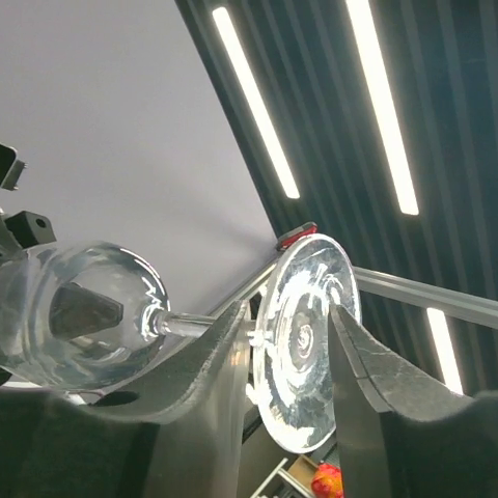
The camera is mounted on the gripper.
Compute the depth of the base disc at pixel (311, 282) in camera coordinates. [cm]
14.7
What left-right shift would put the TCP in line with the base disc at pixel (311, 282)? [cm]
right by 0.7
